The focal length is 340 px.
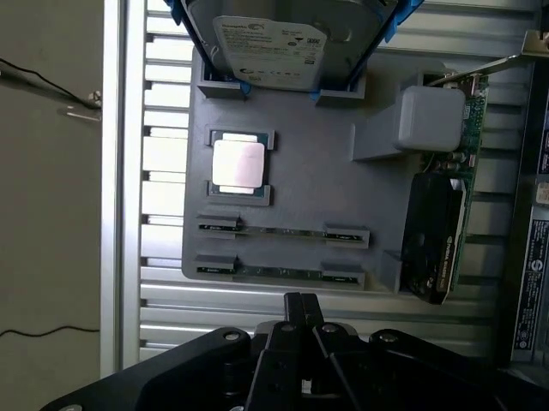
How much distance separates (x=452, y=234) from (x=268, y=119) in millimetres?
171

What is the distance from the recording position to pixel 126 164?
30.5 cm

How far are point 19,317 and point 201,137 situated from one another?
4.449 feet

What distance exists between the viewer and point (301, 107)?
0.957 ft

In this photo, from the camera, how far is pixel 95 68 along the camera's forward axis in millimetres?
1115

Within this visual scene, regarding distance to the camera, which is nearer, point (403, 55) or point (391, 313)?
point (403, 55)

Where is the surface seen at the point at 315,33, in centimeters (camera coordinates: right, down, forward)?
(2.2, -9.3, 17.7)

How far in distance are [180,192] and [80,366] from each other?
1268mm

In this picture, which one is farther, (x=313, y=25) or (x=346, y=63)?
(x=346, y=63)

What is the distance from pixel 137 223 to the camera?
309 mm

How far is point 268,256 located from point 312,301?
16.2 centimetres

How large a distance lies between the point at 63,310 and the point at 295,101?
1289mm

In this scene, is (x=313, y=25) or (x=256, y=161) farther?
(x=256, y=161)

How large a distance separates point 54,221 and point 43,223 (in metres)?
0.043

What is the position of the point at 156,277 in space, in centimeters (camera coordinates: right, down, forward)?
(-11.0, 6.4, 31.5)

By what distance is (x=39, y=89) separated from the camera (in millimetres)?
552

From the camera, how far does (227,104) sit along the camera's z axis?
29.2 centimetres

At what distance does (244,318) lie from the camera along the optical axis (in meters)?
0.316

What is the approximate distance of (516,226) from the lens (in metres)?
0.296

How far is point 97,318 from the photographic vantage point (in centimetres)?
120.2

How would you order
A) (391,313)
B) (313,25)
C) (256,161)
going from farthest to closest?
1. (391,313)
2. (256,161)
3. (313,25)

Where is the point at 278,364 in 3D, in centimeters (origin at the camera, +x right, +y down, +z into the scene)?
(0.1, 3.9, 8.5)

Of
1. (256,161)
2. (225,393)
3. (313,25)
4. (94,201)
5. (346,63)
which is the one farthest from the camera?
(94,201)
